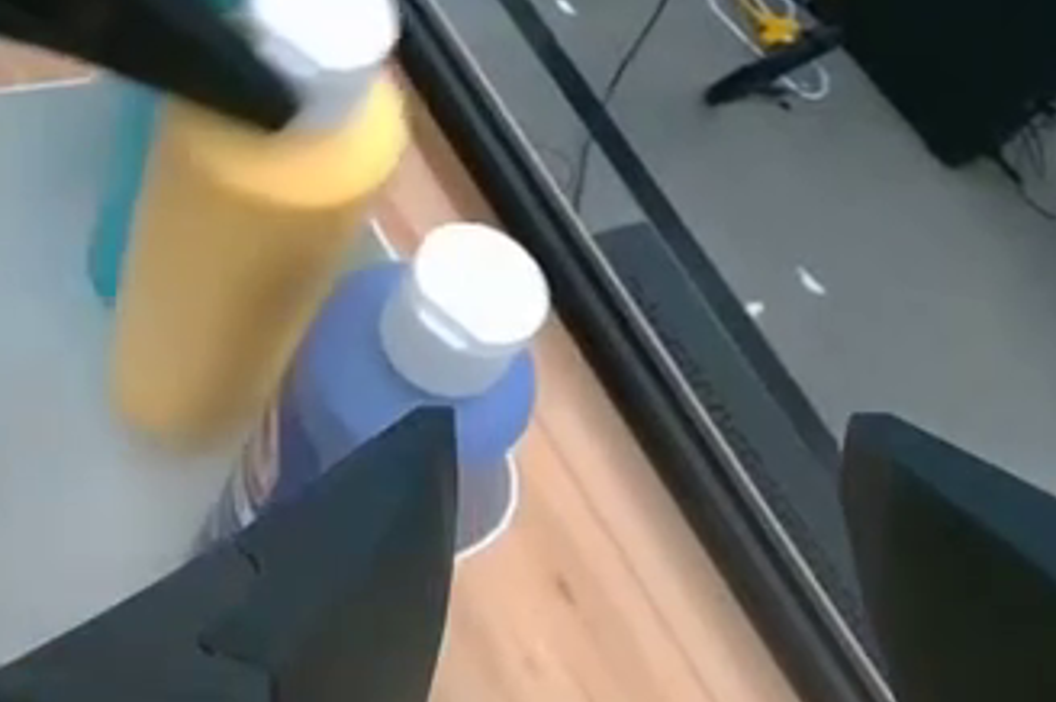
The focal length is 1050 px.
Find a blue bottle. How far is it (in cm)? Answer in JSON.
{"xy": [426, 326], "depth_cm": 19.4}
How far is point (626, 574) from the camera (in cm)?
37.8
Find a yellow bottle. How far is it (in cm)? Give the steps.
Location: (252, 201)
Edge pixels: (156, 149), (350, 250)
Span in pixels = sqrt((350 - 156)^2 + (250 - 149)^2) = 219 px
True span ≈ 4.4 cm
Depth = focal length * true span / span in pixels = 1050 * 4.4 / 219 = 21.1 cm
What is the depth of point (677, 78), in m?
2.092
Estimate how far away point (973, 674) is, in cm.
8.0
